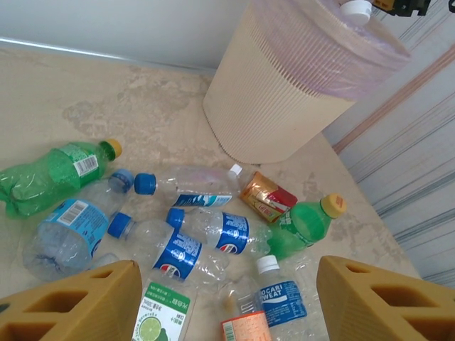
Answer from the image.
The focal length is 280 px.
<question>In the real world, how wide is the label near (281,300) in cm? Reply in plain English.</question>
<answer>The span of the label near (281,300) from edge to edge is 5.3 cm.</answer>
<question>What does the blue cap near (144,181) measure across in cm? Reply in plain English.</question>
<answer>Side to side, the width of the blue cap near (144,181) is about 2.9 cm.</answer>
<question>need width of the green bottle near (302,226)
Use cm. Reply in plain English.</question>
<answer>The breadth of the green bottle near (302,226) is about 5.8 cm.</answer>
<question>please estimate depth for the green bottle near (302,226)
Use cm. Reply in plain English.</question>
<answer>The z-distance from the camera to the green bottle near (302,226) is 39.0 cm.</answer>
